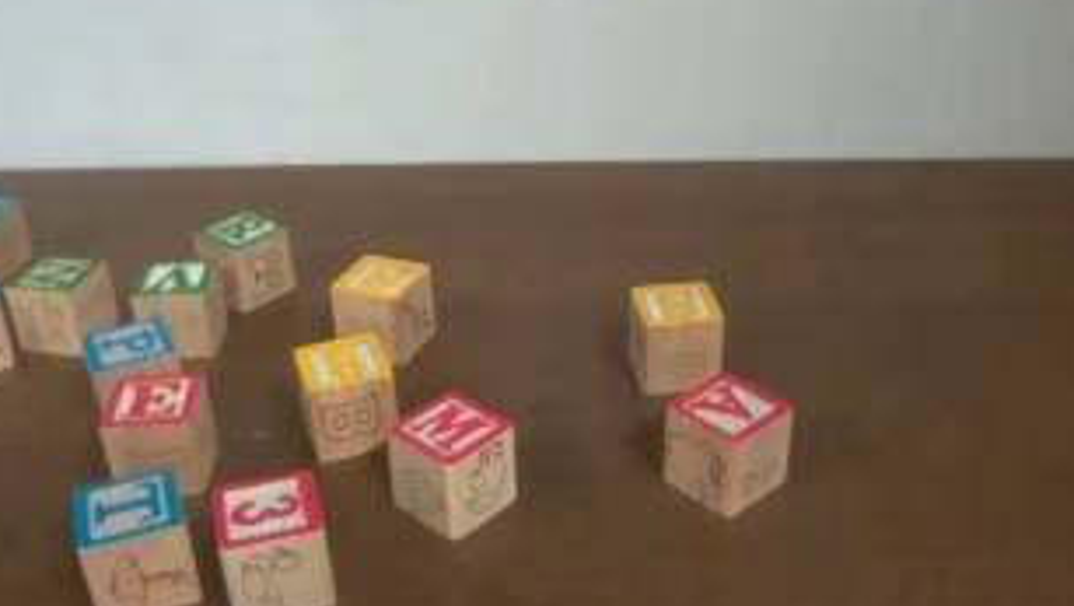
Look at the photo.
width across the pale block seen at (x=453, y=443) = 41 mm
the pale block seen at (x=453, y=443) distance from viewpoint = 359 mm
